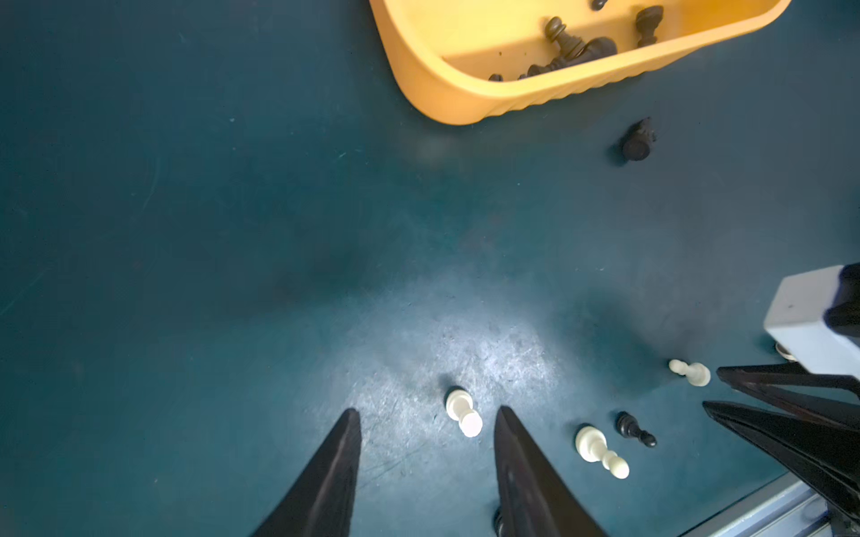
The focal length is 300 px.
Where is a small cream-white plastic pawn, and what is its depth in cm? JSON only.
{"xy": [458, 403], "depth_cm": 18.4}
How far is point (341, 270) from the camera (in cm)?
17.8
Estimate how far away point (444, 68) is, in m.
0.125
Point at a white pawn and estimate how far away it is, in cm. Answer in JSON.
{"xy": [589, 441], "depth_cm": 20.6}
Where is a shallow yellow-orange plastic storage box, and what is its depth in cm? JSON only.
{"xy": [452, 41], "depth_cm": 18.7}
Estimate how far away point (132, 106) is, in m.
0.157
